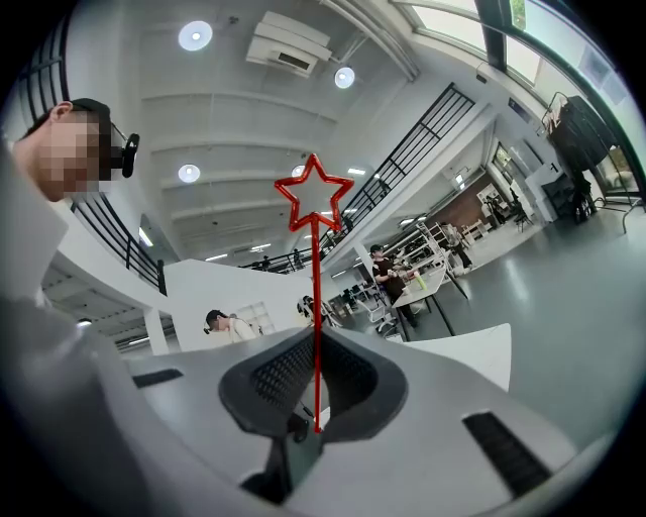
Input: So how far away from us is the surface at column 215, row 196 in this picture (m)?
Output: ~4.72 m
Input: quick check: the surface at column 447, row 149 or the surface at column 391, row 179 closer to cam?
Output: The surface at column 447, row 149
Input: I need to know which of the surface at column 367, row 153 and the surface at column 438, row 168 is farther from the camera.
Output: The surface at column 367, row 153
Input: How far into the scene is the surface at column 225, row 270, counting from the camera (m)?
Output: ~3.75 m
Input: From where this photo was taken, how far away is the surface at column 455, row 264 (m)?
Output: ~3.98 m
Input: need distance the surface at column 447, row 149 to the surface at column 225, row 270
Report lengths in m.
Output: ~6.21 m
